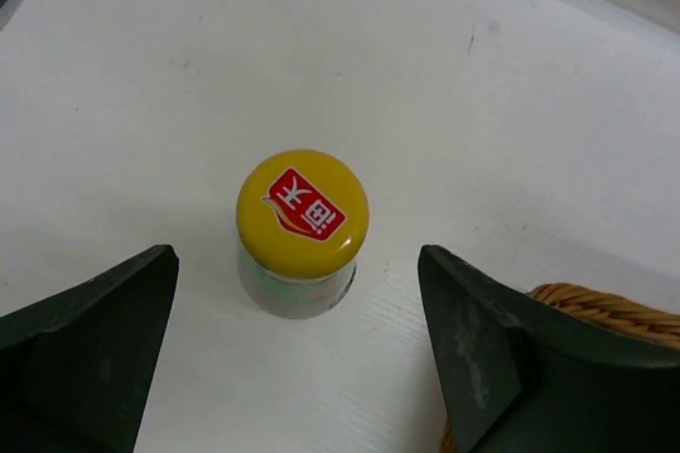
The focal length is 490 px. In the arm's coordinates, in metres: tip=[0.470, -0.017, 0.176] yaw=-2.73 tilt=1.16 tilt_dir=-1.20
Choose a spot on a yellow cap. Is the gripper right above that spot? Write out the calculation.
Yellow cap: pixel (302, 213)
Spot straight below the gripper: (295, 257)
Gap right in the picture: about 0.000 m
Gap up in the picture: about 0.005 m
Picture right, in the arm's axes = (cos(yaw), sin(yaw)) = (cos(-2.73), sin(-2.73)) = (-0.916, -0.400)
Picture up, in the arm's axes = (-sin(yaw), cos(yaw)) = (0.400, -0.916)
Move = gap right * picture right + gap up * picture up = 0.000 * (-0.916, -0.400) + 0.005 * (0.400, -0.916) = (0.002, -0.005) m
New position = tip + move = (0.470, -0.017) + (0.002, -0.005) = (0.472, -0.022) m
Length of the move = sqrt(0.002^2 + (-0.005)^2) = 0.005 m
Lined up (within 0.02 m)? 0.005 < 0.02, so yes
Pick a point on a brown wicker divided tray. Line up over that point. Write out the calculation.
Brown wicker divided tray: pixel (625, 317)
Spot straight below the gripper: (295, 257)
Gap right in the picture: about 0.174 m
Gap up in the picture: about -0.014 m
Picture right, in the arm's axes = (cos(yaw), sin(yaw)) = (cos(-2.73), sin(-2.73)) = (-0.916, -0.400)
Picture up, in the arm's axes = (-sin(yaw), cos(yaw)) = (0.400, -0.916)
Move = gap right * picture right + gap up * picture up = 0.174 * (-0.916, -0.400) + (-0.014) * (0.400, -0.916) = (-0.165, -0.057) m
New position = tip + move = (0.470, -0.017) + (-0.165, -0.057) = (0.305, -0.074) m
Length of the move = sqrt((-0.165)^2 + (-0.057)^2) = 0.175 m
Lined up to begin with (within 0.02 m)? 0.175 >= 0.02, so no
